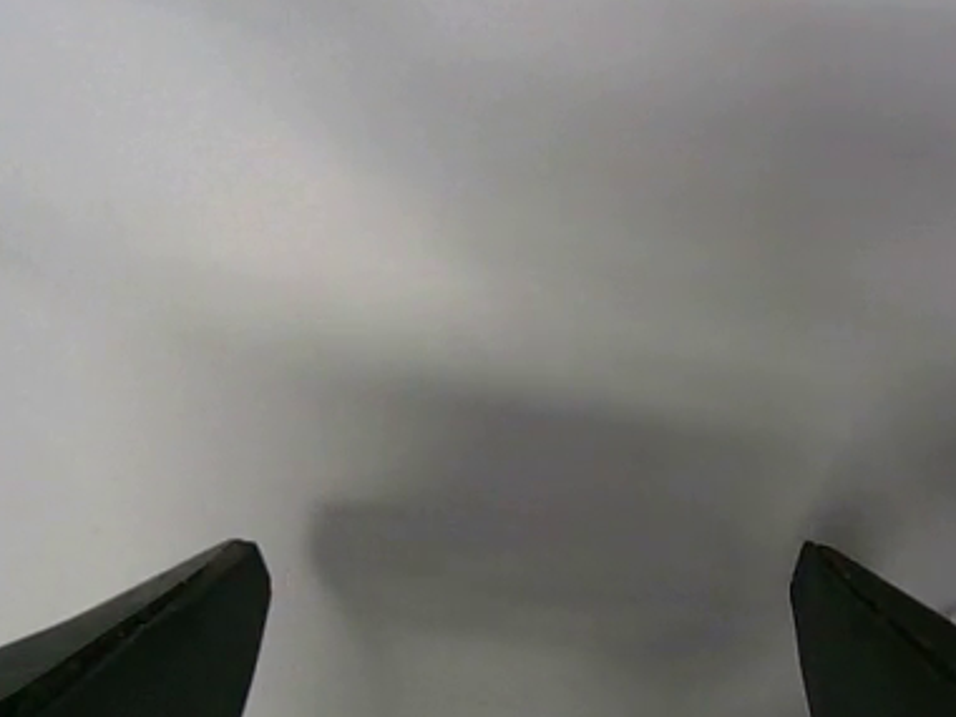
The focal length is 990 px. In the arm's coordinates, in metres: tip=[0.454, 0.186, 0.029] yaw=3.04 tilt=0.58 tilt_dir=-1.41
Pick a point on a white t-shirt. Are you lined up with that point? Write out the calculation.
White t-shirt: at (527, 232)
Going straight down, the gripper lands at: (544, 530)
Offset right in the image ≈ -0.002 m
Offset up in the image ≈ 0.048 m
Image right, in the arm's axes = (cos(yaw), sin(yaw)) = (cos(3.04), sin(3.04)) = (-0.995, 0.101)
Image up, in the arm's axes = (-sin(yaw), cos(yaw)) = (-0.101, -0.995)
Move = offset right × image right + offset up × image up = -0.002 × (-0.995, 0.101) + 0.048 × (-0.101, -0.995) = (-0.003, -0.048) m
New position = tip + move = (0.454, 0.186) + (-0.003, -0.048) = (0.451, 0.138) m
Distance to move = √((-0.003)² + (-0.048)²) = 0.048 m
Lined up (within 0.02 m)? 0.048 ≥ 0.02, so no
